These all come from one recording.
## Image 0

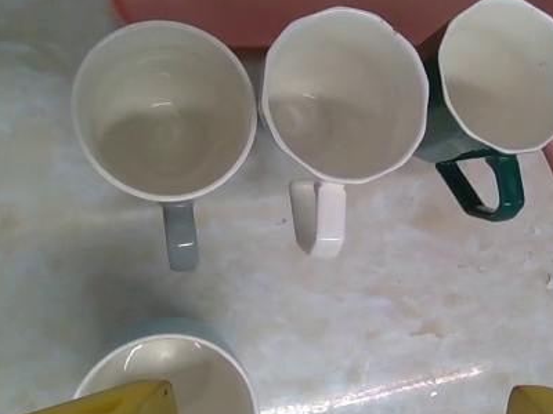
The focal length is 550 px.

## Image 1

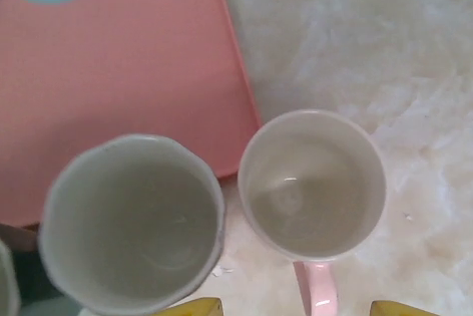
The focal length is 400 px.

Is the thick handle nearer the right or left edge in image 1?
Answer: right
